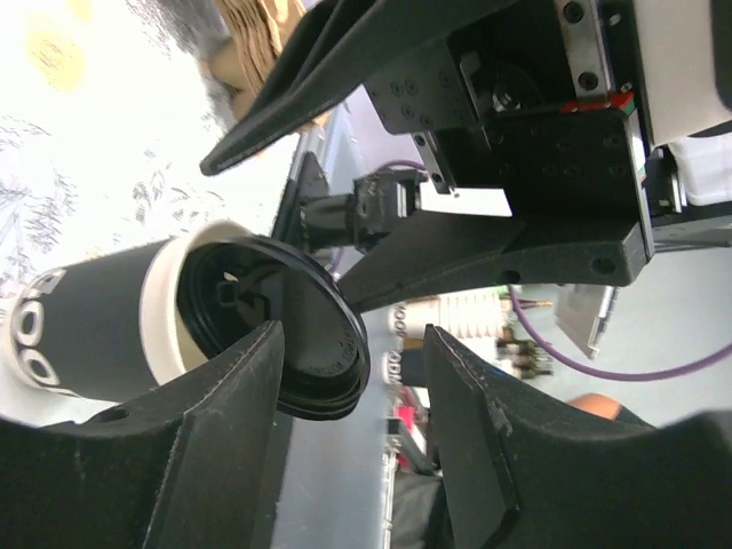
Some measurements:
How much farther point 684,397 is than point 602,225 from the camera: 2.239 m.
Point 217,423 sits 0.080 m from the camera.
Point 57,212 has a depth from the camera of 0.237 m.
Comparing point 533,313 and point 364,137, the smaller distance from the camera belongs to point 364,137.
